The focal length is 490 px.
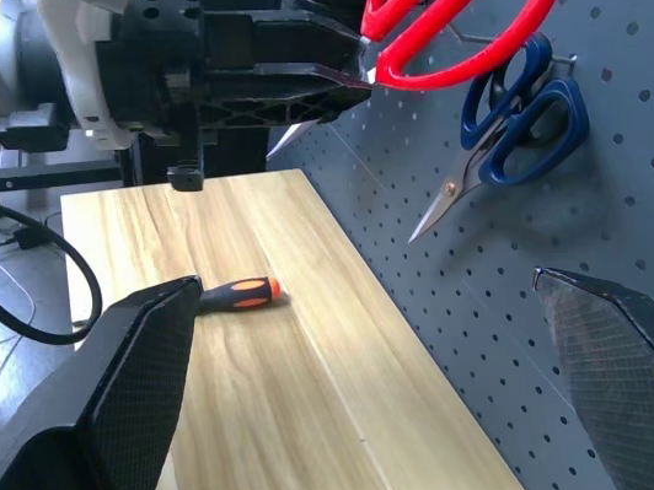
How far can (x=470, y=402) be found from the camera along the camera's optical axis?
399 millimetres

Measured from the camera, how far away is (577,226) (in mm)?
278

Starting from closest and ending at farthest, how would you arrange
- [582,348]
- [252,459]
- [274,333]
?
[582,348], [252,459], [274,333]

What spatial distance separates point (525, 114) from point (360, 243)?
0.29m

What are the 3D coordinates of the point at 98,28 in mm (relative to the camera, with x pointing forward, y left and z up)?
(162, 77, 73)

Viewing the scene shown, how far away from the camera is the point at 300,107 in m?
0.21

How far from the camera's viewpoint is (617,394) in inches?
3.02

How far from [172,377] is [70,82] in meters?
0.13

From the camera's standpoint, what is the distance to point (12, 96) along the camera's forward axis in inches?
7.12

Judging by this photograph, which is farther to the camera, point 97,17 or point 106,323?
point 97,17

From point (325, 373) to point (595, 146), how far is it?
264mm

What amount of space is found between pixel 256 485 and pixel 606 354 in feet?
1.01

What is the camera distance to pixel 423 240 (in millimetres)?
423

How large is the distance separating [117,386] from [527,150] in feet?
0.92

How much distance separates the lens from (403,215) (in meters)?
0.45

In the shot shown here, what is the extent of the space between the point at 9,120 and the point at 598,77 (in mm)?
278

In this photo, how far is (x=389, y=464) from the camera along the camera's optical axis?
0.36 metres

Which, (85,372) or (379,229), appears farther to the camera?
(379,229)

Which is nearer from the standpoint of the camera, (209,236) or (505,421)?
(505,421)

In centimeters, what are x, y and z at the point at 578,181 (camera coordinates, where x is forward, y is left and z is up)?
(27.3, -14.3, 3.6)

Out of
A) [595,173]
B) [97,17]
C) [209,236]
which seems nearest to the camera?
[97,17]

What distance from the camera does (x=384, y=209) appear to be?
1.566ft

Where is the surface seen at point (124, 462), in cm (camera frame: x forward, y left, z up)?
(6.8, 2.9, -3.1)
